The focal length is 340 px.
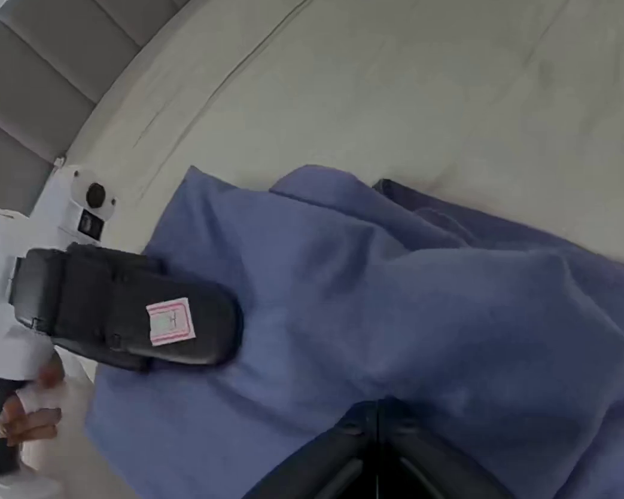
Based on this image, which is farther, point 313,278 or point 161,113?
point 161,113

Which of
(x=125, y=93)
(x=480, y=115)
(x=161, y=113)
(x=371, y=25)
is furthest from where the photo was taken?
(x=125, y=93)

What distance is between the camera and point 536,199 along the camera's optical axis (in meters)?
0.133

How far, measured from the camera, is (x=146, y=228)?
0.911ft

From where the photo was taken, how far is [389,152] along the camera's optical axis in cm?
18.4

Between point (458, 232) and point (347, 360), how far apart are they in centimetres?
7.5

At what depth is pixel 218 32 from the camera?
411mm

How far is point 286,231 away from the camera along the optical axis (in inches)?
5.68

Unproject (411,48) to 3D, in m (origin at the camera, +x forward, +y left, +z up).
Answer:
(0.213, -0.067, 0.148)

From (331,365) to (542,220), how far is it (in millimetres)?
112

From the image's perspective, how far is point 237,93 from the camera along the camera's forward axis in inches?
11.59

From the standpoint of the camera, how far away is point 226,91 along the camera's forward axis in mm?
307

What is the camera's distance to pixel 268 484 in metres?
0.062

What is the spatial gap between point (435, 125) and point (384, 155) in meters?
0.034

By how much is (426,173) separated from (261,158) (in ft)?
0.392

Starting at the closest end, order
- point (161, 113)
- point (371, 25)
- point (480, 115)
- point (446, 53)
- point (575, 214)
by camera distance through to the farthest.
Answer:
point (575, 214) < point (480, 115) < point (446, 53) < point (371, 25) < point (161, 113)

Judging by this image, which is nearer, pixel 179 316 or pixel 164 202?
pixel 179 316

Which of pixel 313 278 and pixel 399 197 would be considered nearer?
pixel 313 278

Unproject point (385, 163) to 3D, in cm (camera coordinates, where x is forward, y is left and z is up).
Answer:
(18.1, -4.0, 4.8)

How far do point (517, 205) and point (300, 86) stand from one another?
189 millimetres

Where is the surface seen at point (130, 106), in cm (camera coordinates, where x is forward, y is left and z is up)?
(46.0, 28.9, 22.0)

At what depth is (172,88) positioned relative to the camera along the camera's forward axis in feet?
1.281

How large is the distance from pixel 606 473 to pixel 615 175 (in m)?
0.135
